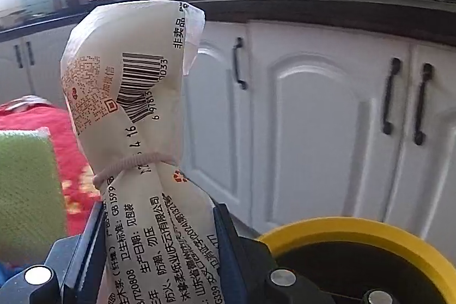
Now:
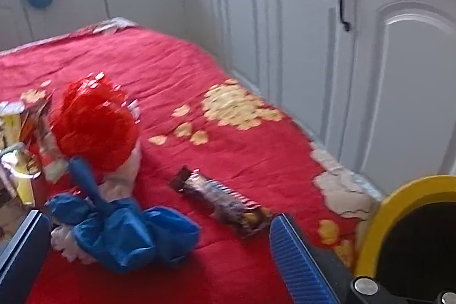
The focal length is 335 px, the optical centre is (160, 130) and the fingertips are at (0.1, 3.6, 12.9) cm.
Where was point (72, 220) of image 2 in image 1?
out of view
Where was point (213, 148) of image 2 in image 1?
[84, 217]
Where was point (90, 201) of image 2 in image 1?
out of view
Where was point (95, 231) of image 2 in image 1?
out of view
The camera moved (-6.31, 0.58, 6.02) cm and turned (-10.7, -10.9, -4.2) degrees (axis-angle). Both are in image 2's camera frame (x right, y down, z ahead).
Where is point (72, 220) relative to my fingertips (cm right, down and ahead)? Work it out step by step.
Same point in image 1: out of view, so can't triangulate
Estimated depth ≈ 19.4 cm
Right of the camera ≈ -5.4 cm
Down from the camera ≈ 5.5 cm
Offset = (right, down, depth) - fingertips = (-5.4, 5.5, 19.4) - (0.1, 3.6, 12.9) = (-5.5, 1.9, 6.5) cm
Between the fingers? no
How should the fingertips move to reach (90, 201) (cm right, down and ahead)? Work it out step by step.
Same point in image 1: out of view, so can't triangulate
Estimated depth ≈ 19.6 cm
Right of the camera ≈ -4.3 cm
Down from the camera ≈ 4.3 cm
Offset = (right, down, depth) - fingertips = (-4.3, 4.3, 19.6) - (0.1, 3.6, 12.9) = (-4.4, 0.7, 6.7) cm
Between the fingers? no
